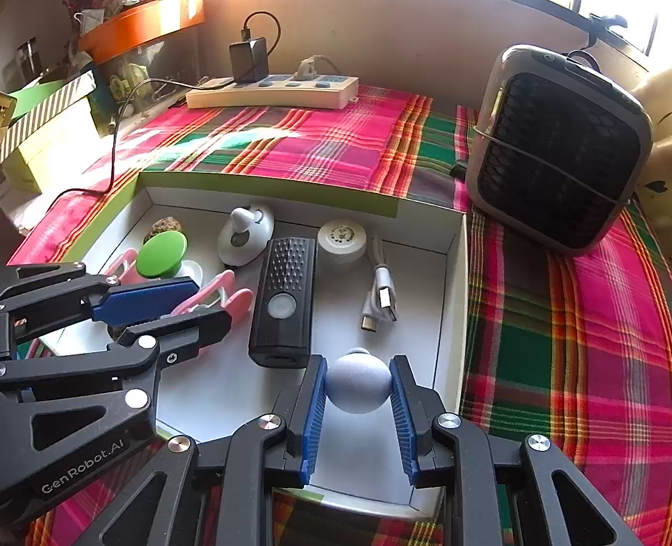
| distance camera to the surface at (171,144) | 29.5 cm |
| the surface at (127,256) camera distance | 16.5 cm |
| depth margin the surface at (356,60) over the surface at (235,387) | 27.9 cm |
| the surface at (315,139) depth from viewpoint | 27.3 cm |
